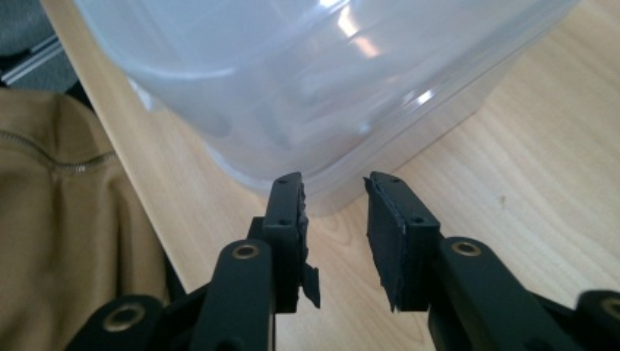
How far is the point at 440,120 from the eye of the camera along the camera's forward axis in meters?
0.21

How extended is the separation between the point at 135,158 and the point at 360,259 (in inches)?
7.93

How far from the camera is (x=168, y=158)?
26.1 centimetres

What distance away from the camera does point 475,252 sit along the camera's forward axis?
0.07m

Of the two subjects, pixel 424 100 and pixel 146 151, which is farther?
pixel 146 151

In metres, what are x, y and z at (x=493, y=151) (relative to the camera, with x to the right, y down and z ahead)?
(0.130, -0.017, 0.223)

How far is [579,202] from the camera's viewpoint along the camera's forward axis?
207 millimetres

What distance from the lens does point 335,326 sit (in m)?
0.21

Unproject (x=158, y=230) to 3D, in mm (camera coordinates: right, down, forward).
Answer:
(-117, 42, 245)

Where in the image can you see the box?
(315, 88)

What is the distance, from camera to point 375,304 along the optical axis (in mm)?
207

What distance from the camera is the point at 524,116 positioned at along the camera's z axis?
22.7cm

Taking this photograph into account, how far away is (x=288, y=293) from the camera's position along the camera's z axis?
0.08 meters

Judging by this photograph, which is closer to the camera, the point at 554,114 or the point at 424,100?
the point at 424,100

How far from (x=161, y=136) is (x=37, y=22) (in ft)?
4.75

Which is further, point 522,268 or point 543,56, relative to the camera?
point 543,56

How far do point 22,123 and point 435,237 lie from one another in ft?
1.09

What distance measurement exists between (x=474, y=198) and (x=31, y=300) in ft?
1.02
